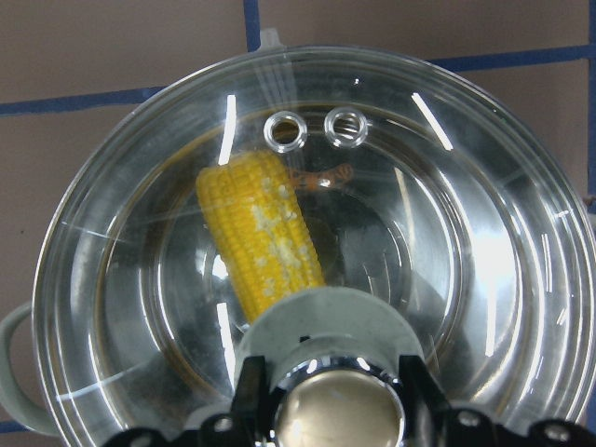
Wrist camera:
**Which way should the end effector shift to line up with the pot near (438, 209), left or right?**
right

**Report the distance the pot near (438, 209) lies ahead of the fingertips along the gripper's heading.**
roughly 9.0 centimetres

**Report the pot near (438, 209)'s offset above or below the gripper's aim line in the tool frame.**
up 5.9 centimetres

